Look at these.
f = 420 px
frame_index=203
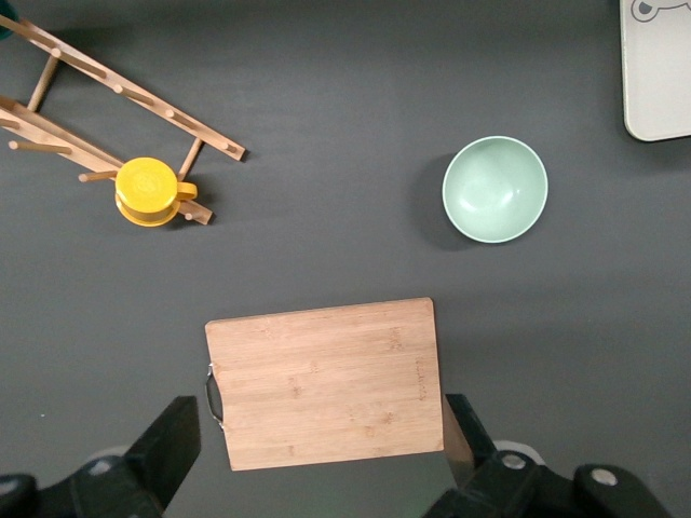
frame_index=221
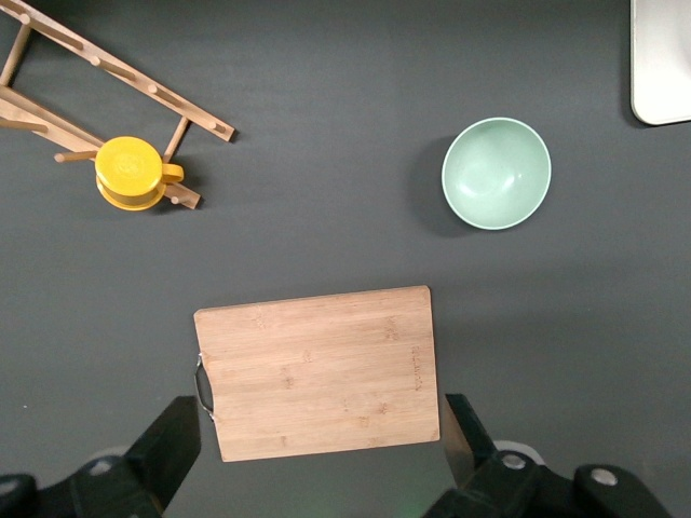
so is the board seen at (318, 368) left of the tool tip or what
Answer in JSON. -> {"estimate": true}
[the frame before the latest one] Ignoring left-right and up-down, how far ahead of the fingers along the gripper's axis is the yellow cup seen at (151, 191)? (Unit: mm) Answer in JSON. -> {"estimate_mm": 333}
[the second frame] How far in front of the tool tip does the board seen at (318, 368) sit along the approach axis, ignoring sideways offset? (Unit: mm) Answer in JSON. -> {"estimate_mm": 427}
